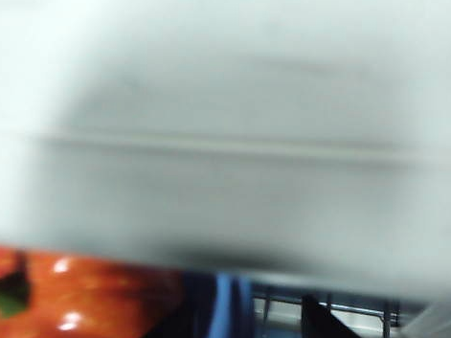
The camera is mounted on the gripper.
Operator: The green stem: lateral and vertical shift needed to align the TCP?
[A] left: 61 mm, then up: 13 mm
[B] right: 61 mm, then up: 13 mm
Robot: A
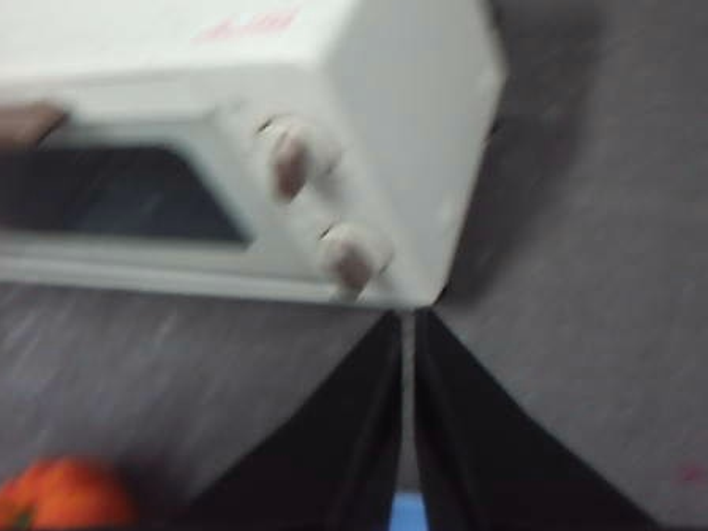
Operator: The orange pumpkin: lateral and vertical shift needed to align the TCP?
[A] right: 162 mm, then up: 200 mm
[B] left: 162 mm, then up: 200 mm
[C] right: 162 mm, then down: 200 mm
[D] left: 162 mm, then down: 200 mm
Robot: D
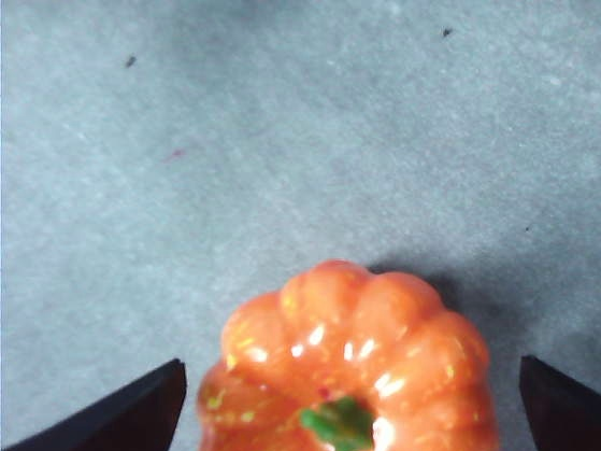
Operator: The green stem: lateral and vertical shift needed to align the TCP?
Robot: left: 4 mm, then down: 2 mm
